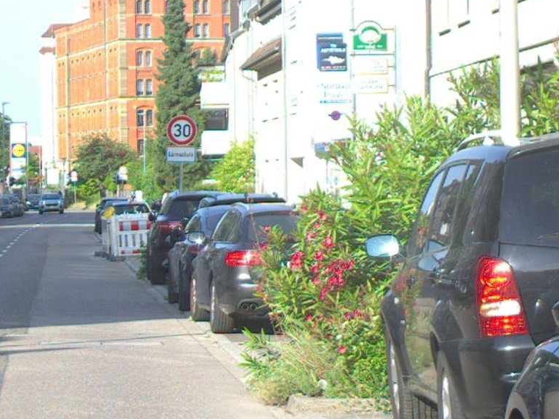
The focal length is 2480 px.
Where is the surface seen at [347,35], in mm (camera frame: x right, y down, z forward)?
(1690, -4257, 61587)

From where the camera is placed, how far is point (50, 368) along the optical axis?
2118 cm

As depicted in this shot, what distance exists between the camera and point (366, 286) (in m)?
18.0

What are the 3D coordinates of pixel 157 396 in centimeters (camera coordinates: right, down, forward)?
(-91, 138, 1842)

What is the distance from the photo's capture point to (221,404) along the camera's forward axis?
1789 centimetres

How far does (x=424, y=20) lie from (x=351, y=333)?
145 feet

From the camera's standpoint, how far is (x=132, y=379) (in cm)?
1995

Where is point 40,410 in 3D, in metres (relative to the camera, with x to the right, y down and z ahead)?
(-1.67, 1.40, 17.30)

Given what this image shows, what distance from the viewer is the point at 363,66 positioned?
61.7 meters

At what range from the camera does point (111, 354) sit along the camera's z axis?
76.9 ft

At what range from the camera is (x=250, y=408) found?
17.7 metres

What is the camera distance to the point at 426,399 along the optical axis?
1522 cm

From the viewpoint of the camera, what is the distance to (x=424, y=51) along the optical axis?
61.5 meters
